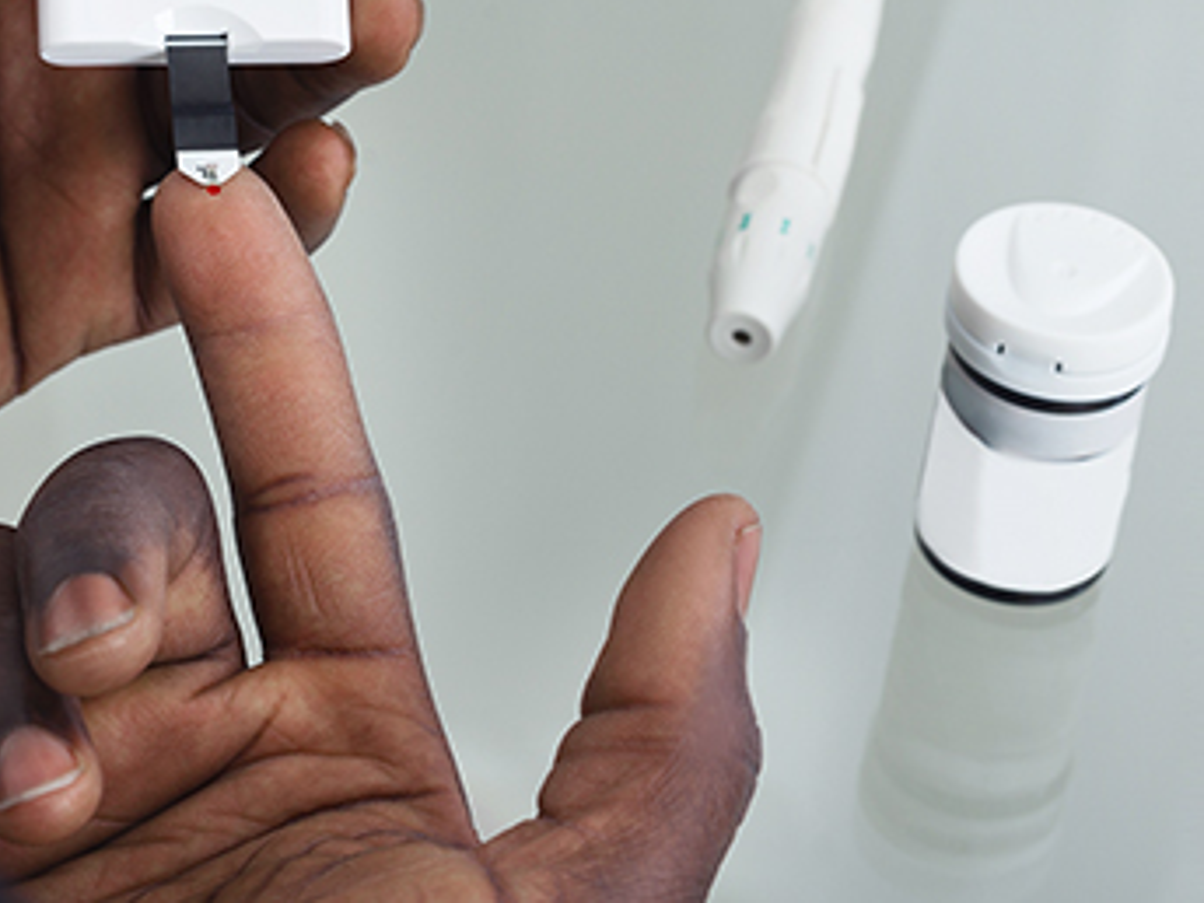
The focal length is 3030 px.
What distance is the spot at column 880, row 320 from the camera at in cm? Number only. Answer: 60
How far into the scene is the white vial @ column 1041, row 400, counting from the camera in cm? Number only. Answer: 51
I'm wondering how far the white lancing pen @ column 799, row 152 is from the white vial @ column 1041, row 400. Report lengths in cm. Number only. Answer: 9
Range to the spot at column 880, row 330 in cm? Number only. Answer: 60
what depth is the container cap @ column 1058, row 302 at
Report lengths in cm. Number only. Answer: 51
